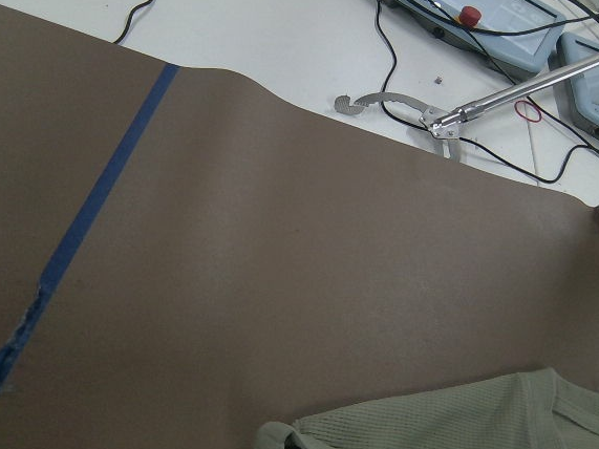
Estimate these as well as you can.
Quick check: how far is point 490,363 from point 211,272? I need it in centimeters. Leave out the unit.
17.8
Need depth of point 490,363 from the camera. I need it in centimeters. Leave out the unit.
29.6
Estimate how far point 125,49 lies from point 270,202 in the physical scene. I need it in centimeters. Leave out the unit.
16.7
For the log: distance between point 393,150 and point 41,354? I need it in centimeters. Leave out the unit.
27.7
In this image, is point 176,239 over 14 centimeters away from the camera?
yes
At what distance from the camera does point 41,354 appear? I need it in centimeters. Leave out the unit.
23.3
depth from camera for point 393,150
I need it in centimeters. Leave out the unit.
38.6
